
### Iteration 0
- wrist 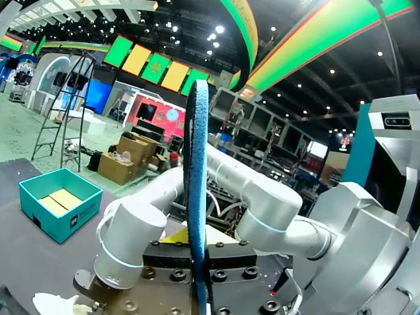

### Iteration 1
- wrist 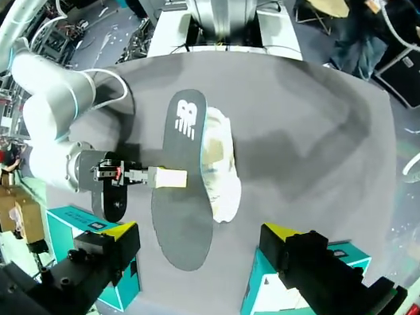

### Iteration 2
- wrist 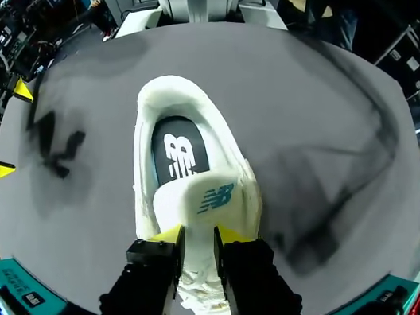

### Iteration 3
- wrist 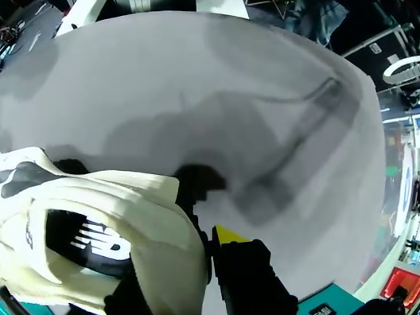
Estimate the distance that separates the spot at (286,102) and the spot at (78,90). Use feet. 1.1
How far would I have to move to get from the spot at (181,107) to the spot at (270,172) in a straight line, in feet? 0.5
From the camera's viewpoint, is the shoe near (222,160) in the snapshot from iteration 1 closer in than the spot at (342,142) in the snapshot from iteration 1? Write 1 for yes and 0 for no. 1
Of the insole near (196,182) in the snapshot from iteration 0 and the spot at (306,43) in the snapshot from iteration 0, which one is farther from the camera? spot at (306,43) in the snapshot from iteration 0
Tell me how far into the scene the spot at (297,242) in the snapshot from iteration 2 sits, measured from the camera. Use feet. 0.6
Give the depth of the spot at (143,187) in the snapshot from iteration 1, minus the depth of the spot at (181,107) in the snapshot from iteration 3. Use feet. 0.9
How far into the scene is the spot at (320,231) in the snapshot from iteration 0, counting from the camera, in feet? 1.2
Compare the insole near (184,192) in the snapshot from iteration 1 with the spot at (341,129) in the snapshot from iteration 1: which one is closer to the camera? insole near (184,192) in the snapshot from iteration 1
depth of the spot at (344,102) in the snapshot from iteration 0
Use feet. 15.6
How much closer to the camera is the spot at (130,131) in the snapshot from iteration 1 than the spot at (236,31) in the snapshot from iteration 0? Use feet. 10.9
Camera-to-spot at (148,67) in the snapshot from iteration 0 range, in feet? 21.5
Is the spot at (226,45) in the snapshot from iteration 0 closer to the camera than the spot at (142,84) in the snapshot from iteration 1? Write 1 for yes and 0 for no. 0
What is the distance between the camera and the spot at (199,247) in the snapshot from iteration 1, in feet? 0.7
